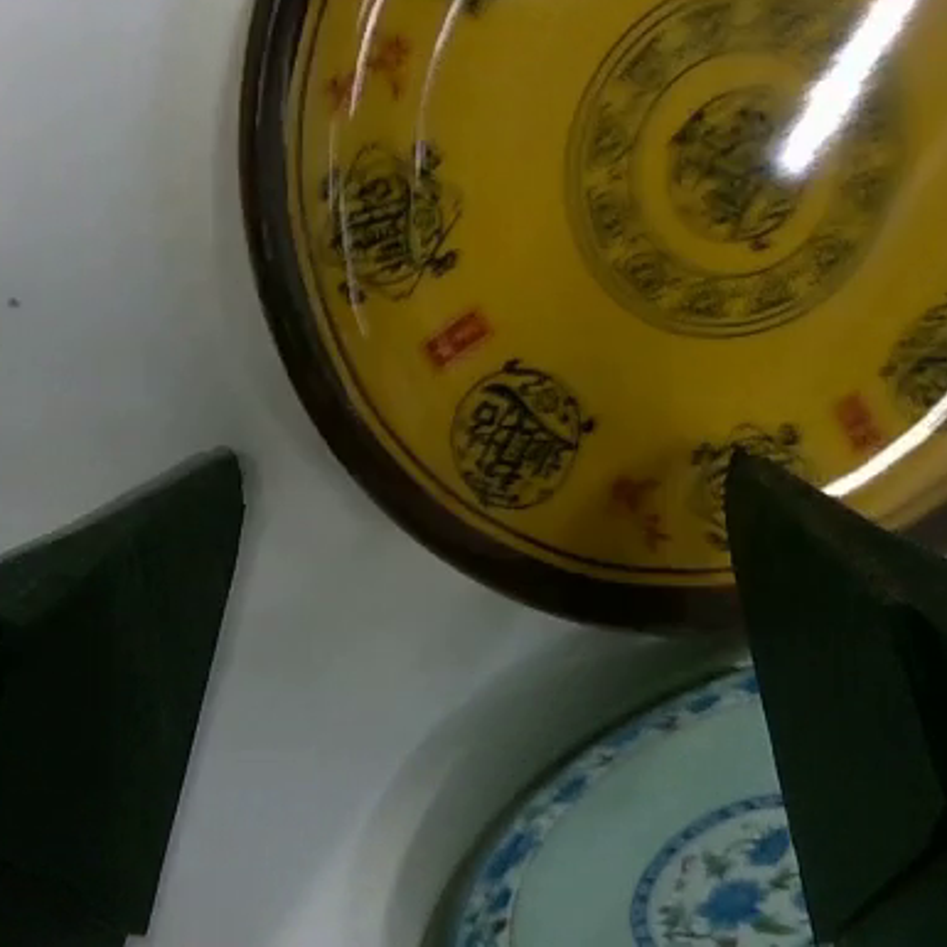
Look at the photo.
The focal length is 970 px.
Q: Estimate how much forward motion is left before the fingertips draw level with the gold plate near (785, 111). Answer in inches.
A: 1.7 in
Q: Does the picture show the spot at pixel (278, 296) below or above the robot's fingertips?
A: Above
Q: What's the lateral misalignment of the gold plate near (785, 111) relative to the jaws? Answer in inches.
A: Right 1.9 in
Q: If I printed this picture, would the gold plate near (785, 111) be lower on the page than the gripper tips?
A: No
